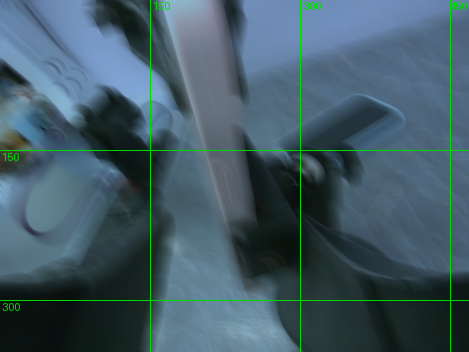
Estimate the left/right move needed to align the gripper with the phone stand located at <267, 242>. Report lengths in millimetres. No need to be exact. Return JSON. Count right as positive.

{"right_mm": 14}

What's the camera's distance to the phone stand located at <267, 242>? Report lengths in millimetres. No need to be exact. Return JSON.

{"value_mm": 104}

